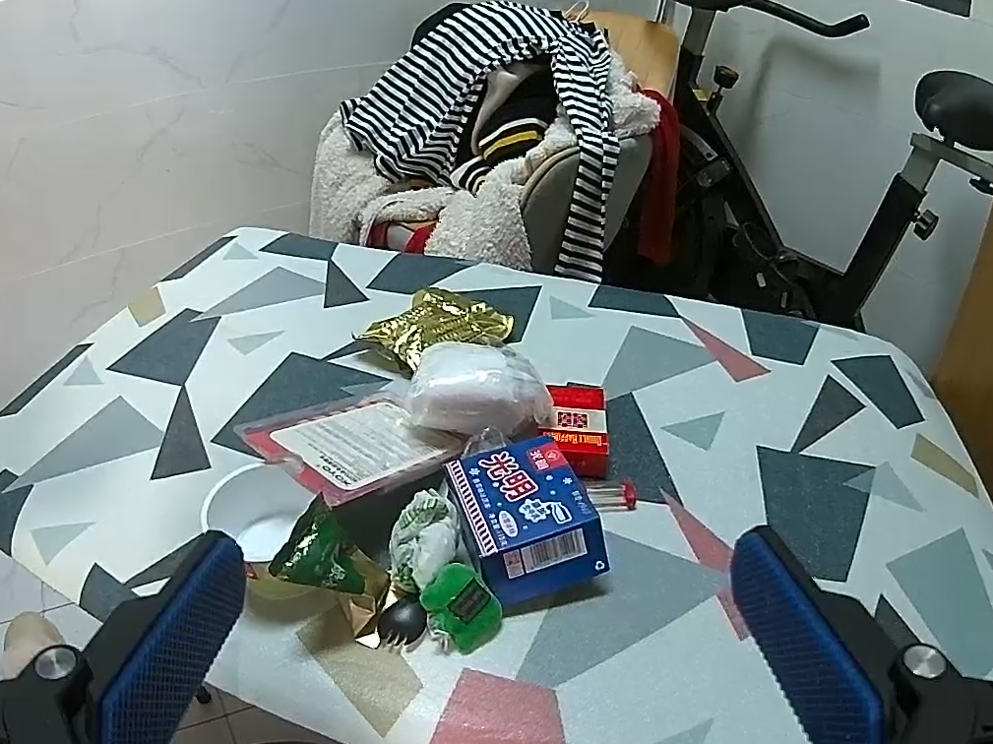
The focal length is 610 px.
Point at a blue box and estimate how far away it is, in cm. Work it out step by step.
Position in the image: (527, 521)
Endpoints: (465, 538), (592, 503)
Size in pixels = √((592 − 465)² + (538 − 503)²) = 132 px
Actual size ≈ 8.3 cm
Depth = focal length × actual size / size in pixels = 610 × 8.3 / 132 = 38.4 cm
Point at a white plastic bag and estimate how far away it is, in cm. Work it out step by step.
Position in the image: (481, 393)
Endpoints: (409, 386), (550, 398)
Size in pixels = √((550 − 409)² + (398 − 386)²) = 142 px
Actual size ≈ 10.7 cm
Depth = focal length × actual size / size in pixels = 610 × 10.7 / 142 = 46.0 cm
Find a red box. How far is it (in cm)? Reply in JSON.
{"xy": [577, 427], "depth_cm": 47.8}
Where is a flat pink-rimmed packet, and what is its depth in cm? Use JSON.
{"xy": [348, 442], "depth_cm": 43.4}
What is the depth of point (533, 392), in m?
0.457
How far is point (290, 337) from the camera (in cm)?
62.7
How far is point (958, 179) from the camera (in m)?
0.923
